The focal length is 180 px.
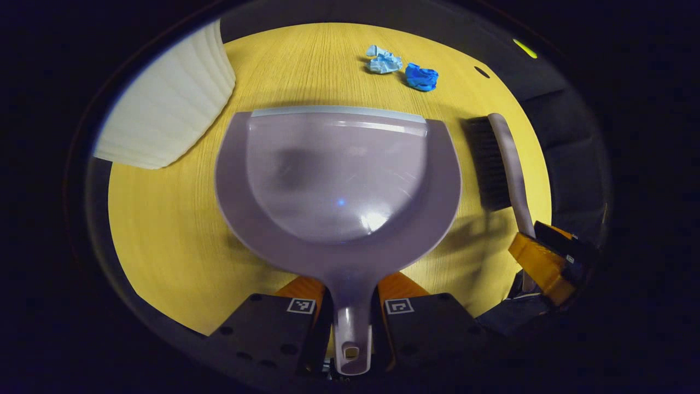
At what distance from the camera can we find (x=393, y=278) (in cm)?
10.7

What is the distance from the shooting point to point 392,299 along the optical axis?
3.26 inches

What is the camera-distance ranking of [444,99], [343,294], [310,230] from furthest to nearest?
1. [444,99]
2. [310,230]
3. [343,294]

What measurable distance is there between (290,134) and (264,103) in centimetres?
7.9

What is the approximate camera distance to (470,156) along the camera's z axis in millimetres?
201

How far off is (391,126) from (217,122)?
0.213 metres

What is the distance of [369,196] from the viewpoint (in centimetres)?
16.1

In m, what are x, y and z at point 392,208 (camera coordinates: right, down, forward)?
(0.041, 0.009, 0.162)

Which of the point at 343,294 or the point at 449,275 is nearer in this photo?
the point at 343,294

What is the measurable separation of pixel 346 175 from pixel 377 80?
6.87 inches

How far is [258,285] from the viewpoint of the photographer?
5.71 inches

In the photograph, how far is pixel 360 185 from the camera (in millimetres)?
161

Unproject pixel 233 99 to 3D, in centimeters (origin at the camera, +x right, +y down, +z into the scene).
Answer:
(-15.6, -15.5, 15.9)

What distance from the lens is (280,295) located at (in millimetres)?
86

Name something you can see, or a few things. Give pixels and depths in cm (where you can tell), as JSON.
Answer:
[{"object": "white ribbed bin", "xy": [169, 104]}, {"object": "pale purple dustpan", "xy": [339, 175], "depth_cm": 15.9}, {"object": "light blue crumpled scrap", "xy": [383, 61]}]

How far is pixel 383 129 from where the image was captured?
162 mm

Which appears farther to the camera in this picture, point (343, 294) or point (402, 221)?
point (402, 221)

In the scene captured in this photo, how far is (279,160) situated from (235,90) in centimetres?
16.6
